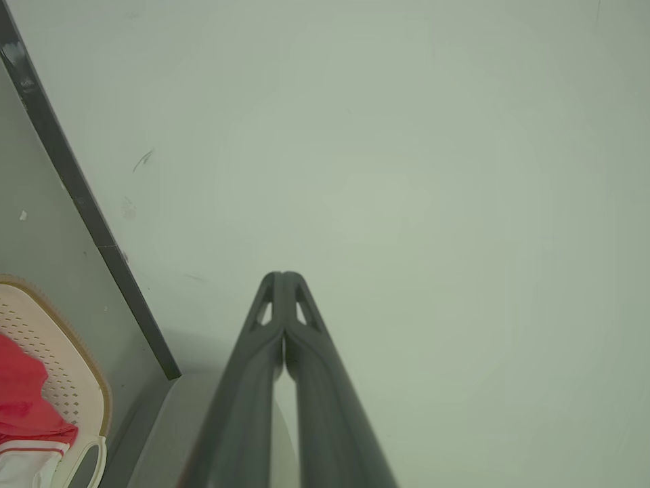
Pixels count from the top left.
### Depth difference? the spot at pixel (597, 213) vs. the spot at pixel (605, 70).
9.6 centimetres

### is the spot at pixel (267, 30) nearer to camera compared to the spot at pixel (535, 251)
Yep

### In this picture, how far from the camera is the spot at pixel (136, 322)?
76.9 centimetres

